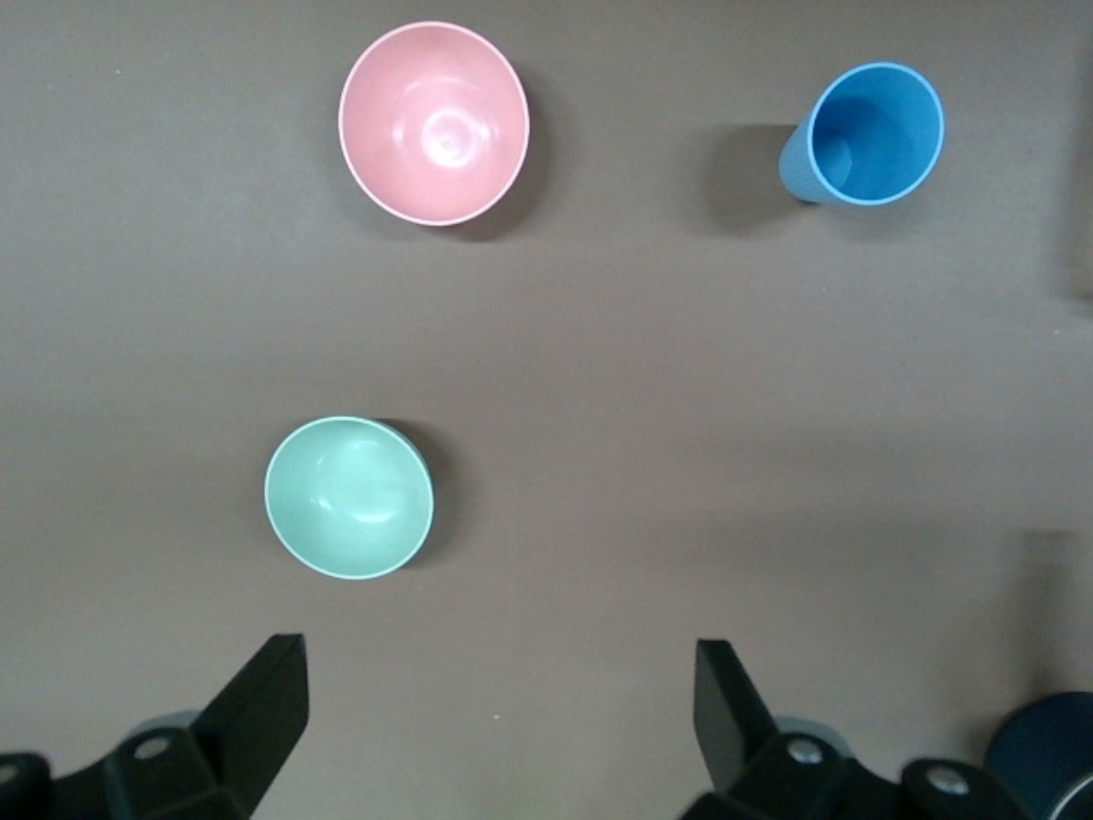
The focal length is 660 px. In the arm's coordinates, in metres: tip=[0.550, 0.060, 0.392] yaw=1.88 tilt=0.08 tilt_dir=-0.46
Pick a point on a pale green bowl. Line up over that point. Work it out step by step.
Pale green bowl: pixel (349, 497)
Spot straight below the gripper: (558, 403)
Error right in the image: about -0.183 m
Error up in the image: about -0.084 m
Image right, in the arm's axes = (cos(yaw), sin(yaw)) = (cos(1.88), sin(1.88)) = (-0.304, 0.953)
Image up, in the arm's axes = (-sin(yaw), cos(yaw)) = (-0.953, -0.304)
Move = error right * image right + error up * image up = -0.183 * (-0.304, 0.953) + (-0.084) * (-0.953, -0.304) = (0.136, -0.149) m
Goal = tip + move = (0.550, 0.060) + (0.136, -0.149) = (0.686, -0.089) m
Length of the move = sqrt(0.136^2 + (-0.149)^2) = 0.202 m
Lined up to begin with (within 0.02 m)? 0.202 >= 0.02, so no
